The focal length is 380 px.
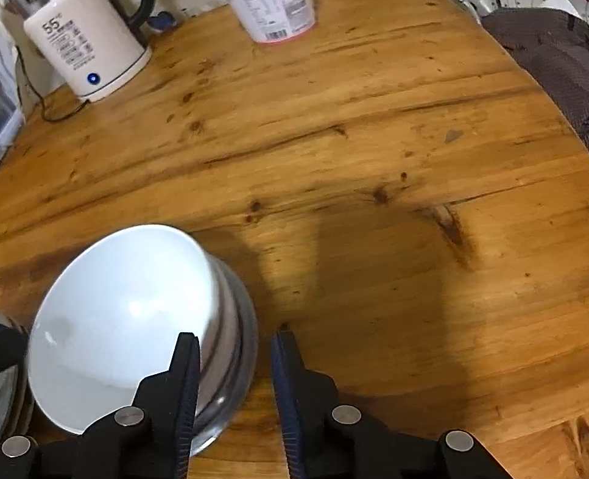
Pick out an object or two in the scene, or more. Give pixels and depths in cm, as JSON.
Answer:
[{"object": "white bowl", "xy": [123, 326], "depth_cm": 16.4}]

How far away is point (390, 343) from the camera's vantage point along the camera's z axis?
19.1cm

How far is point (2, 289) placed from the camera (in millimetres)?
318

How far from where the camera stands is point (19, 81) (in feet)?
1.754

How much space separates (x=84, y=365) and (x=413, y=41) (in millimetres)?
388

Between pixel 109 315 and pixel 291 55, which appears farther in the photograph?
pixel 291 55

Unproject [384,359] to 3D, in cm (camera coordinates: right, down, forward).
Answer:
(4.9, 6.2, 18.7)

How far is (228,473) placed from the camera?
0.172m

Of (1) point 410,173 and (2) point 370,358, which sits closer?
(2) point 370,358

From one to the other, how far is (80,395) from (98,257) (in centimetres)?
7.1

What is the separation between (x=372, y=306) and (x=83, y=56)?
1.651ft

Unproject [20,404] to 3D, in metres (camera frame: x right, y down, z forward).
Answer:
(-0.197, 0.124, 0.201)

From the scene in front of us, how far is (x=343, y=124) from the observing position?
0.291 meters

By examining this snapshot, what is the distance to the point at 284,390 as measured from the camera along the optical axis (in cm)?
9.5

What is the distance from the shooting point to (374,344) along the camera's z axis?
0.193m

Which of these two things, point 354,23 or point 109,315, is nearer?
point 109,315

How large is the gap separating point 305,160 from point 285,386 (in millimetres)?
211

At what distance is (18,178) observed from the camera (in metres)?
0.448
